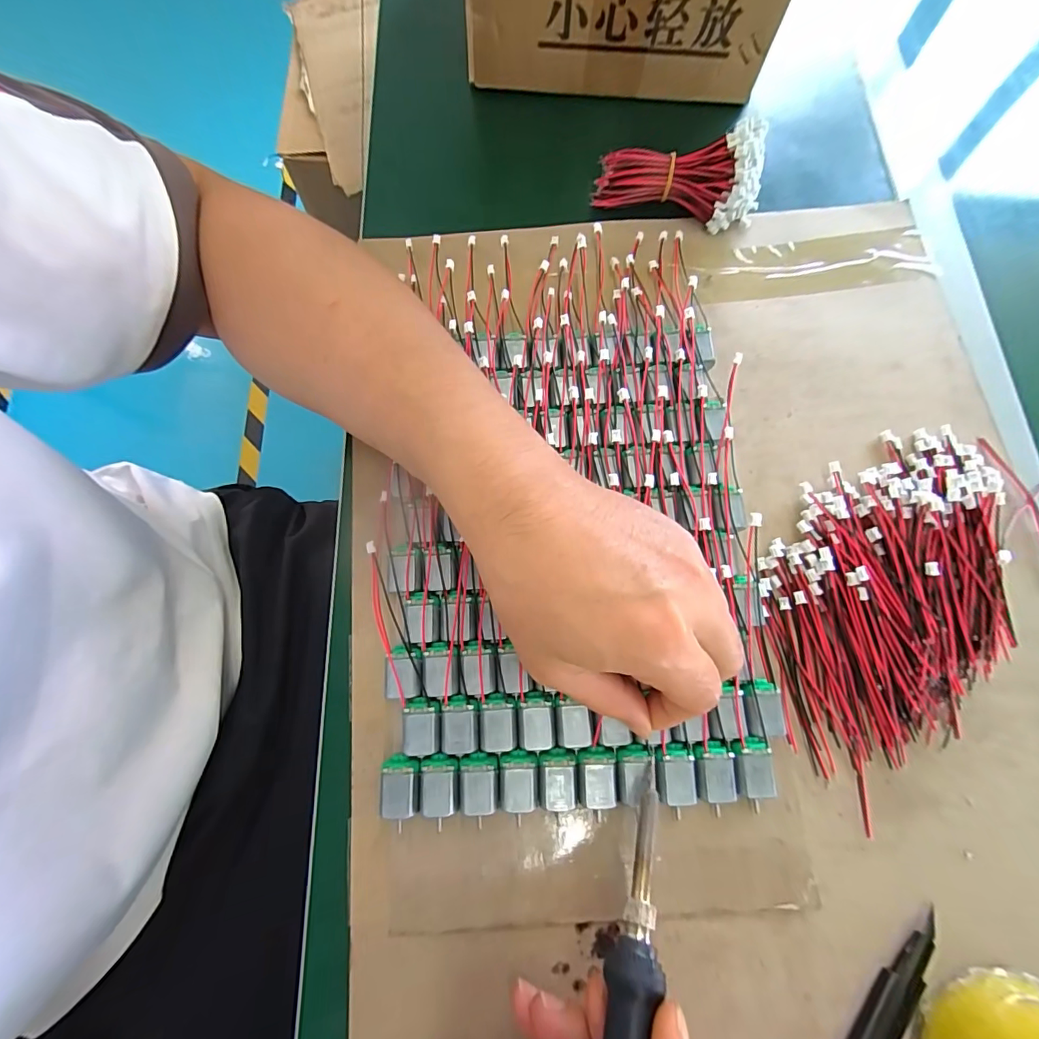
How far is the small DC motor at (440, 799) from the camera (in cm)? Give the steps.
Edges: (441, 760), (440, 830)
True span ≈ 3.5 cm
Span in pixels = sqrt((441 - 440)^2 + (830 - 760)^2) = 70 px
Focal length ≈ 460 px
Depth = focal length * true span / span in pixels = 460 * 3.5 / 70 = 23.0 cm
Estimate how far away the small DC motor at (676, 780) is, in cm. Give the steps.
Edges: (671, 742), (677, 809)
True span ≈ 3.4 cm
Span in pixels = sqrt((677 - 671)^2 + (809 - 742)^2) = 67 px
Depth = focal length * true span / span in pixels = 460 * 3.4 / 67 = 23.3 cm
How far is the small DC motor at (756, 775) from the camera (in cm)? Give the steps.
Edges: (745, 738), (757, 804)
True span ≈ 3.4 cm
Span in pixels = sqrt((757 - 745)^2 + (804 - 738)^2) = 67 px
Depth = focal length * true span / span in pixels = 460 * 3.4 / 67 = 23.3 cm
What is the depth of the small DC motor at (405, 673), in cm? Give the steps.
Edges: (403, 646), (403, 700)
True span ≈ 2.9 cm
Span in pixels = 700 - 646 = 54 px
Depth = focal length * true span / span in pixels = 460 * 2.9 / 54 = 24.7 cm
